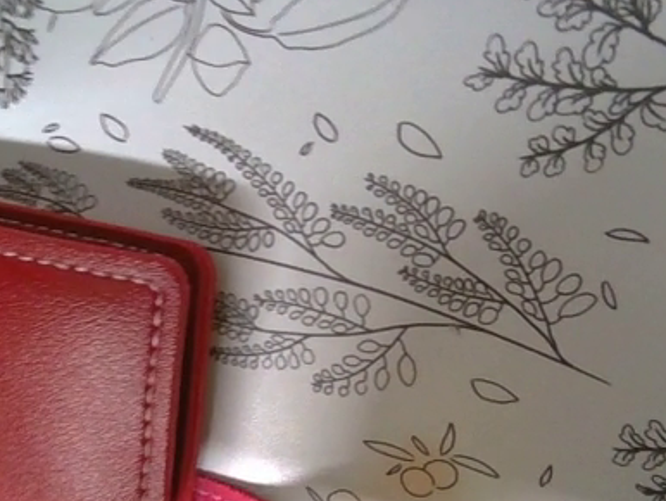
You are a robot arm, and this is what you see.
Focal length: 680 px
Q: Is it more than 74 millimetres from the camera to the spot at pixel (x=247, y=170)? (Y/N)
A: Y
Q: At what distance from the camera does the spot at pixel (x=144, y=2) appear? Say it as you would aloud.
A: one hundred two millimetres
Q: Straight-line distance, the spot at pixel (x=283, y=211) to the spot at pixel (x=144, y=2)? Say it as you would aloud.
A: thirty-eight millimetres
Q: Taking 60 millimetres as the threshold, is the spot at pixel (x=226, y=310) beyond it from the camera? (Y/N)
A: Y
Q: Checking: how far is the spot at pixel (x=283, y=211) from my camera right now? Say it as you would aloud.
A: one hundred two millimetres
